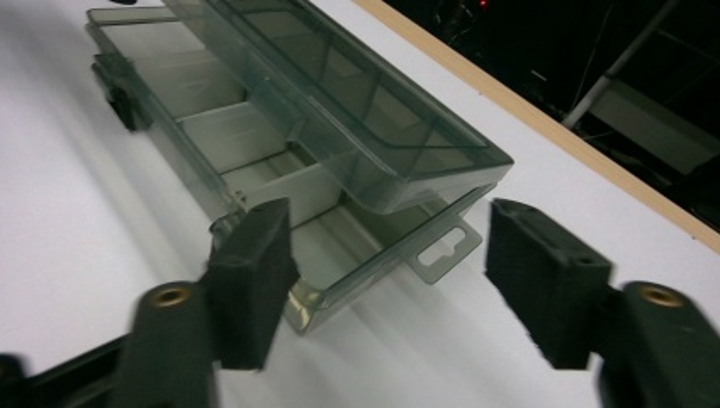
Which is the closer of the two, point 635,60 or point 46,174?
point 46,174

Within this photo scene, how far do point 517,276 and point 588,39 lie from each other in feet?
5.699

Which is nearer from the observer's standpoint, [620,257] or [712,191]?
[620,257]

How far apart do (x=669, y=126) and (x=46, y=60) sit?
160.0cm

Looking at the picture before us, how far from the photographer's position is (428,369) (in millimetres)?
157

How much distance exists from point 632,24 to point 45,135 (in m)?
1.751

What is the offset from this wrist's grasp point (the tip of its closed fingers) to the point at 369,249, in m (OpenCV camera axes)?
(-0.004, 0.017, 0.076)

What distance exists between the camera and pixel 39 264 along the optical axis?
0.465 feet

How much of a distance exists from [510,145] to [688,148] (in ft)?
4.355

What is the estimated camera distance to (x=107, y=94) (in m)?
0.178

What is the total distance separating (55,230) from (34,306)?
0.111ft

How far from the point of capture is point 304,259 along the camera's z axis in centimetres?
17.5

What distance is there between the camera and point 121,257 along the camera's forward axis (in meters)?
0.152

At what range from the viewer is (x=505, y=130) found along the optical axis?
0.311m

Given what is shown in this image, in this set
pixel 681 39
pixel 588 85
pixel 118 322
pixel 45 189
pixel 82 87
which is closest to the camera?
pixel 118 322

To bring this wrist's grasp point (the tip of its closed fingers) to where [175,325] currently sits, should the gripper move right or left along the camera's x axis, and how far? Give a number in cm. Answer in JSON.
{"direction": "left", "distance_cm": 3.7}

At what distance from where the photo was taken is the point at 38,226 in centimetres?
15.1

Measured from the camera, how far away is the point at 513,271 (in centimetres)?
8.6

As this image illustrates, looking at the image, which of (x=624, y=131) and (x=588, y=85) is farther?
(x=588, y=85)

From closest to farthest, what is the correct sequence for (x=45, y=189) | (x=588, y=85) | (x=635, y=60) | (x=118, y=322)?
(x=118, y=322)
(x=45, y=189)
(x=635, y=60)
(x=588, y=85)

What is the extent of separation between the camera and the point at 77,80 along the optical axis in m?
0.211

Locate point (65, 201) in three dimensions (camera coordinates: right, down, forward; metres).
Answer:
(-0.129, -0.001, 0.161)

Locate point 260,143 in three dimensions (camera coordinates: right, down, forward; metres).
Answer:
(-0.053, -0.032, 0.199)

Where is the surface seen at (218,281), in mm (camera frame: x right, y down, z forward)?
(-26, 14, 67)

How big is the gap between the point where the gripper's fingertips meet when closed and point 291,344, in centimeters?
7.2

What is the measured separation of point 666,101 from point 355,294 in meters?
1.767

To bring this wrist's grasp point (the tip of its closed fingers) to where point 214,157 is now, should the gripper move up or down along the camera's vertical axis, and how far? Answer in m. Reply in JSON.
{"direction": "up", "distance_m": 0.029}
